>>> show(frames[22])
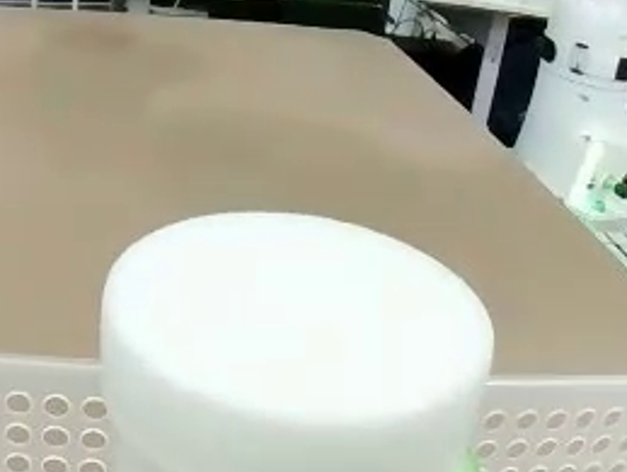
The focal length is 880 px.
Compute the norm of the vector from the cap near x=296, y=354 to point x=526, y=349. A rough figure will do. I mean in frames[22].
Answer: about 0.38 meters
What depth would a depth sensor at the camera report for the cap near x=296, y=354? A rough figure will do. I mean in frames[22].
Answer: about 0.10 meters
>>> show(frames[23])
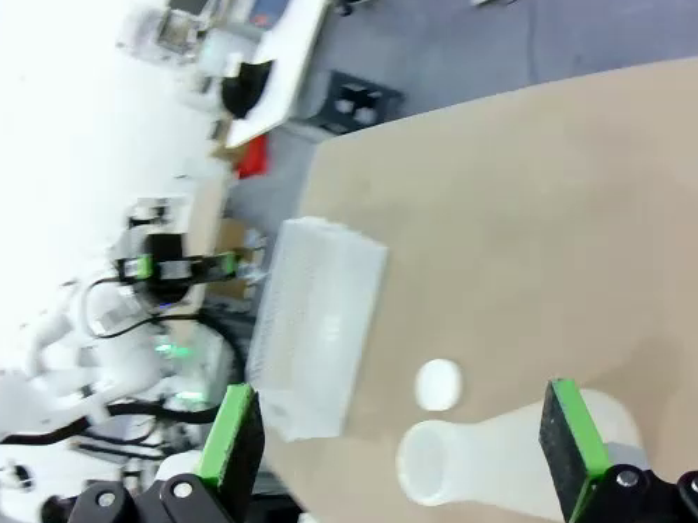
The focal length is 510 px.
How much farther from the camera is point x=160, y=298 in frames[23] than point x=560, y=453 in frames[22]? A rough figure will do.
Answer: 0.30 meters
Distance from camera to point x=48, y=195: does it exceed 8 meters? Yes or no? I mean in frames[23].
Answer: no
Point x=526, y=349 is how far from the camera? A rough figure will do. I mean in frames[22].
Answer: about 0.46 meters
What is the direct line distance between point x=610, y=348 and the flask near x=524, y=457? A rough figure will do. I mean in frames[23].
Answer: about 0.14 meters
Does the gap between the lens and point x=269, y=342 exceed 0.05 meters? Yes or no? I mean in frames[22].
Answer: yes
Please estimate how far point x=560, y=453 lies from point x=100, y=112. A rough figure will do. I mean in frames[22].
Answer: about 0.49 meters
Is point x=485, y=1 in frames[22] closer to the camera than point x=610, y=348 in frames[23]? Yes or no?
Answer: no
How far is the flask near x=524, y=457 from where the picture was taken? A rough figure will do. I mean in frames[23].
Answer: about 0.26 meters
